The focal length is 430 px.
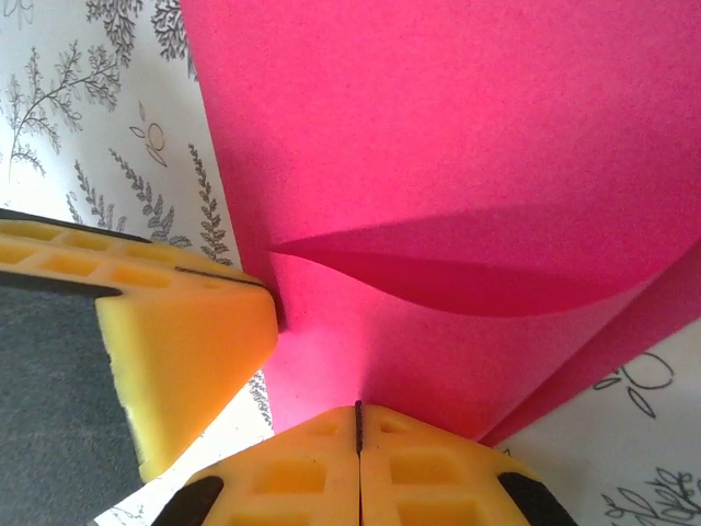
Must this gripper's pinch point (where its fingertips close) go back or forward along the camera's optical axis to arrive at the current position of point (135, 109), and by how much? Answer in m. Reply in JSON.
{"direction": "forward", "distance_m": 0.025}

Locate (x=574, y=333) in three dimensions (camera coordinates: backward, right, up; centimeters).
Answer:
(-6.3, 3.3, -1.1)

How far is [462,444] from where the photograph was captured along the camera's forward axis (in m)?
0.07

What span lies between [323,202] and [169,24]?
6.0 cm

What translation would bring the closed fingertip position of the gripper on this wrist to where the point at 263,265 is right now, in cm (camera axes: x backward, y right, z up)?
(-0.7, -2.2, 3.5)

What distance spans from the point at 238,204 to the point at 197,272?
1.9 cm

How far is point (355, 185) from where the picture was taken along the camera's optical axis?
7.9 centimetres

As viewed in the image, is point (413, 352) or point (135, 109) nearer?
point (413, 352)

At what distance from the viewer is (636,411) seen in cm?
6.1

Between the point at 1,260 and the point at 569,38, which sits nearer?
the point at 569,38

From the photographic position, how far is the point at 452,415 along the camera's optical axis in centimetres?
8.0

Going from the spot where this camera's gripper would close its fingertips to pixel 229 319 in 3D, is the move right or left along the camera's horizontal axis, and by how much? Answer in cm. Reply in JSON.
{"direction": "left", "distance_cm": 2.6}

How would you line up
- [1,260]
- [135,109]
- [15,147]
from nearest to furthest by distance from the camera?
[1,260], [135,109], [15,147]

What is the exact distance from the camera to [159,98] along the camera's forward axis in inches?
4.32

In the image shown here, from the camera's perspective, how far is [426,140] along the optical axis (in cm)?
6.9

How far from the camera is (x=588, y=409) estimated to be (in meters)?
0.07

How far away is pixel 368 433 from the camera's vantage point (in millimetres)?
76

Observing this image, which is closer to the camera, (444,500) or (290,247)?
(444,500)

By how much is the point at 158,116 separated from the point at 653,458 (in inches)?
5.00

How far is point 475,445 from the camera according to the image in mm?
71

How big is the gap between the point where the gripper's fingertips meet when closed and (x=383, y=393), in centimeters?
1.1

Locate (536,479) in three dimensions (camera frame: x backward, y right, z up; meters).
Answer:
(-0.061, 0.026, -0.031)

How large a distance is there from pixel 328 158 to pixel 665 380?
0.06 m

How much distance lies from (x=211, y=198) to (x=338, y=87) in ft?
0.16

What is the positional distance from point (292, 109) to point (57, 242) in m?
0.06

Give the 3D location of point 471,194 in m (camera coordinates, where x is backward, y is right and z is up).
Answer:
(-0.067, 0.018, 0.011)

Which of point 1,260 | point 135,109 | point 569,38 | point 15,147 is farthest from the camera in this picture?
point 15,147
